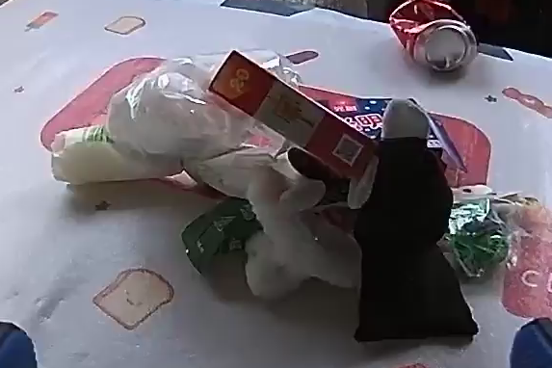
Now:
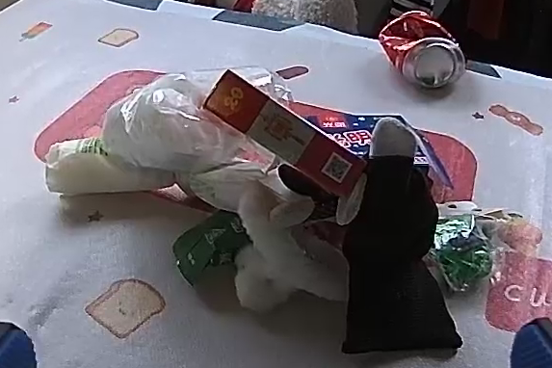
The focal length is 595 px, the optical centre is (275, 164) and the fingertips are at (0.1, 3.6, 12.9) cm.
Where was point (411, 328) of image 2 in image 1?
[426, 314]
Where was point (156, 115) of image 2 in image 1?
[161, 99]
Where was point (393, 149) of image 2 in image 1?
[405, 131]
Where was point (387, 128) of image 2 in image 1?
[399, 109]
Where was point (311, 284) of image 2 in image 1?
[323, 271]
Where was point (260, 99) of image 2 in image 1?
[267, 80]
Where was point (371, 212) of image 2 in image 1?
[382, 197]
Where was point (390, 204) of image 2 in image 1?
[402, 190]
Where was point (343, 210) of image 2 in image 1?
[355, 194]
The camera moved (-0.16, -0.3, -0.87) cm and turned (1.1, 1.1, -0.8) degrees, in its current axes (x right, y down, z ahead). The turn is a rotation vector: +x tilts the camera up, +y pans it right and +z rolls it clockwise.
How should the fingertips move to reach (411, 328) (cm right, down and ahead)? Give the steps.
Same point in image 1: (426, 314)
Lens distortion: small
Without the rotation = (426, 314) rotated by (-1.1, -1.1, 0.8) degrees = (412, 328)
Disparity in x = 412 - 411 = 1 px, too small to triangulate
Depth by eye ≈ 34.2 cm
Right of the camera ≈ 8.2 cm
Down from the camera ≈ 9.8 cm
Offset = (right, down, depth) - fingertips = (8.2, 9.8, 34.2) - (0.1, 3.6, 12.9) = (8.1, 6.2, 21.3) cm
If I closed now, would that point be between the fingertips? no
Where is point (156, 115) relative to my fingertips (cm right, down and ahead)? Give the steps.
Same point in image 1: (161, 99)
Lens distortion: small
Without the rotation = (161, 99) rotated by (-1.1, -1.1, 0.8) degrees = (150, 109)
Disparity in x = 150 - 156 = -6 px, too small to triangulate
Depth by eye ≈ 35.4 cm
Right of the camera = (x - centre x) × depth / focal length = (156 - 275) × 35.4 / 595 = -7.1 cm
Down from the camera = (y - centre y) × depth / focal length = (115 - 164) × 35.4 / 595 = -2.9 cm
Offset = (right, down, depth) - fingertips = (-7.1, -2.9, 35.4) - (0.1, 3.6, 12.9) = (-7.2, -6.5, 22.5) cm
If I closed now, would that point be between the fingertips? no
